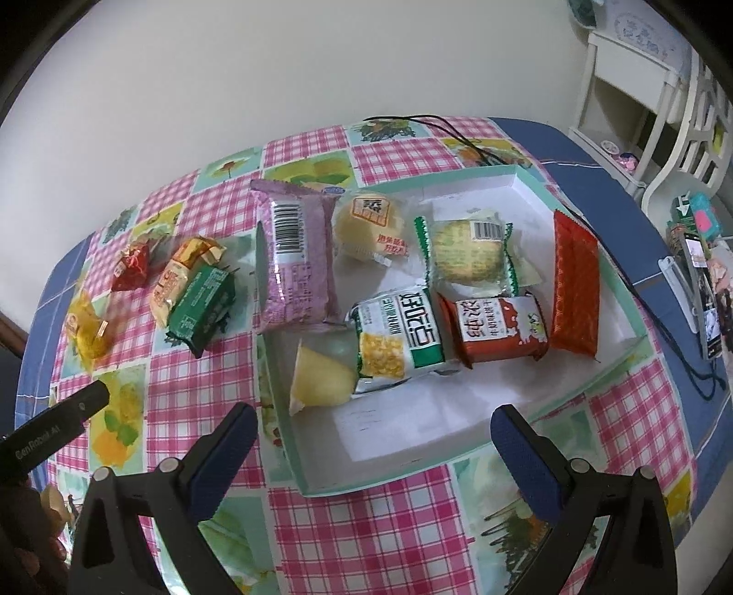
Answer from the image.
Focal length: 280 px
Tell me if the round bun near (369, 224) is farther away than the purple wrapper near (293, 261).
yes
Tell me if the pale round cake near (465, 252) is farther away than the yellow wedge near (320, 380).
yes
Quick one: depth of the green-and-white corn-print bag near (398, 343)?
Maybe 174 mm.
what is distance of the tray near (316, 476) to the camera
The tray near (316, 476) sits about 164 mm away.
